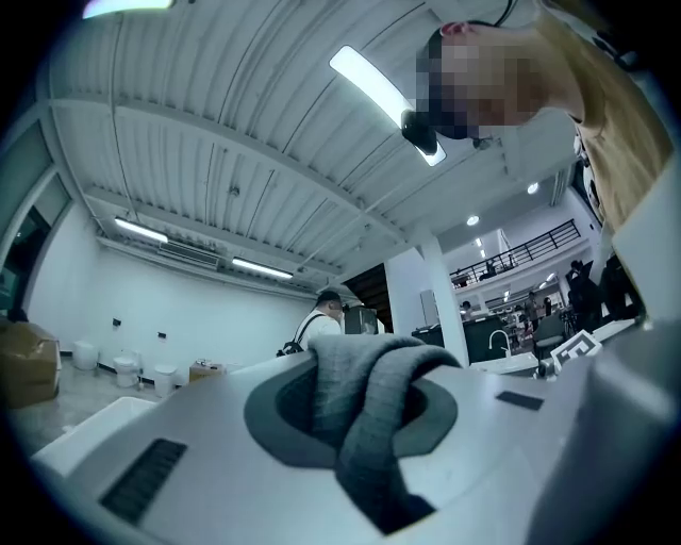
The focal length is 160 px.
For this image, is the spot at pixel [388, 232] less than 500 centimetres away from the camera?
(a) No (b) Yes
(b) Yes
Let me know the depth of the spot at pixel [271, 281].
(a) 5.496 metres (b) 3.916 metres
(b) 3.916 metres
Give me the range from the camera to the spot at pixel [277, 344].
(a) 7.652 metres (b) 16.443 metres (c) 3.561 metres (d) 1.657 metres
(c) 3.561 metres
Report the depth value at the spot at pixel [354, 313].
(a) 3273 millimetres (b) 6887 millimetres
(a) 3273 millimetres
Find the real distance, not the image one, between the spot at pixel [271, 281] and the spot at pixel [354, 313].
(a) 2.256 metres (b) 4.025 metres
(a) 2.256 metres
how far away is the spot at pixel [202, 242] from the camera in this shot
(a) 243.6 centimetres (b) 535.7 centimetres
(a) 243.6 centimetres
